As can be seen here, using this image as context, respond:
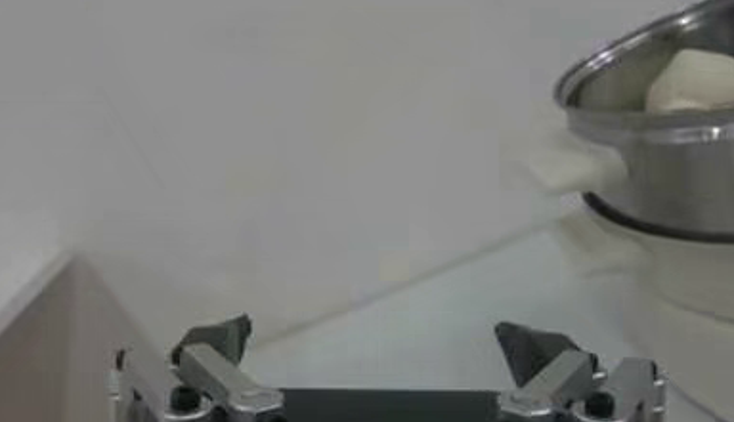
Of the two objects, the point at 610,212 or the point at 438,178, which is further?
the point at 438,178

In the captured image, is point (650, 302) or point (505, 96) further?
point (505, 96)

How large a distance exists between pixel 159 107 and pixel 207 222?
140 mm

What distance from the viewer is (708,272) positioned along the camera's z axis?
356 millimetres

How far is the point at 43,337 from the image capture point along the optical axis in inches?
29.31

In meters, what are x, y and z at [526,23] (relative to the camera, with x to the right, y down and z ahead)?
(0.174, -0.204, 0.680)

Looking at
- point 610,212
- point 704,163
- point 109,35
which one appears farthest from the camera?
point 109,35

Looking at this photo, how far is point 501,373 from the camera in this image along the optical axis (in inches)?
21.64

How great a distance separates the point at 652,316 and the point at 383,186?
13.84 inches

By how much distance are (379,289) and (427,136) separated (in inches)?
7.51

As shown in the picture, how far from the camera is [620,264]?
1.304 ft

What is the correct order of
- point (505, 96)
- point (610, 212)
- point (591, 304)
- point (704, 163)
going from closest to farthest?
point (704, 163)
point (610, 212)
point (591, 304)
point (505, 96)

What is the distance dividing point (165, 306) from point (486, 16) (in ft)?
1.628

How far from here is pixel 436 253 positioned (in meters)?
0.752

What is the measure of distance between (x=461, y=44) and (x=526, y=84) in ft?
0.286

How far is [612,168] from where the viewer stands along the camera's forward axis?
36.9cm

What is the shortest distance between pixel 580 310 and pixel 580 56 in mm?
287

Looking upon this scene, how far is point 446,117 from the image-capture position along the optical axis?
2.312 ft

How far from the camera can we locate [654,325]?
0.437m

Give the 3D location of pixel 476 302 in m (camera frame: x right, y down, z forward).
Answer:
(0.113, 0.094, 0.660)

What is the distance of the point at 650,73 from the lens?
1.573 ft

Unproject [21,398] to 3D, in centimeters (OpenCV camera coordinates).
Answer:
(-42.2, 22.8, 76.6)

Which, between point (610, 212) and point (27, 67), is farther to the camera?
point (27, 67)
